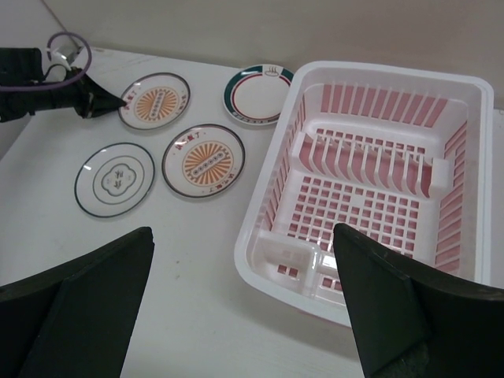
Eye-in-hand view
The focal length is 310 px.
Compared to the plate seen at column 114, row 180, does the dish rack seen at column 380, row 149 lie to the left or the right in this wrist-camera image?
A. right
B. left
A.
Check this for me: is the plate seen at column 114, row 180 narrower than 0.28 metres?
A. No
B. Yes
B.
